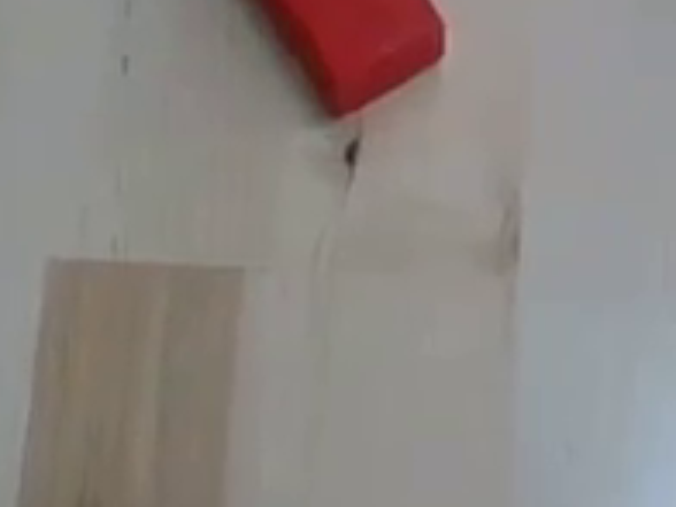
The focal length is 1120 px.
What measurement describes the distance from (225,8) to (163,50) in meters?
0.015

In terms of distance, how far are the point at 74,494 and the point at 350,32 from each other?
0.099m

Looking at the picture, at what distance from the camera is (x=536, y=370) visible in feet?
0.676

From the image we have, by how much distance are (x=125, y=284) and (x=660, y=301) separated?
0.333ft

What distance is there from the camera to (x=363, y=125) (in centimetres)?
22.4

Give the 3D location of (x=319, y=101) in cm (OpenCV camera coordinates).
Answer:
(-0.3, -2.9, 22.7)

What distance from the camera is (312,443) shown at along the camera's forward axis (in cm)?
20.5

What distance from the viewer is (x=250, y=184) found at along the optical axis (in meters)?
0.222

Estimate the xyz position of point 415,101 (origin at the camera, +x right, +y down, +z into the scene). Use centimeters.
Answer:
(1.6, -2.9, 22.5)

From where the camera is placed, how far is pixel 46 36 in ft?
0.773

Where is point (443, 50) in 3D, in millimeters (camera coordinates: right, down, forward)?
(21, -39, 224)

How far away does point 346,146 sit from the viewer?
223mm

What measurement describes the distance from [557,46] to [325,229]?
5.9 centimetres

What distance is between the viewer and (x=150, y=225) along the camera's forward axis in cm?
22.1

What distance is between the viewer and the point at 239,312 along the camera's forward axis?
0.702 ft

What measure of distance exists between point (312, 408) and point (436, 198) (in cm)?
4.7

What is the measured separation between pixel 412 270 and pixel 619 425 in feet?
0.160

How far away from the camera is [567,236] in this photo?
21.4cm
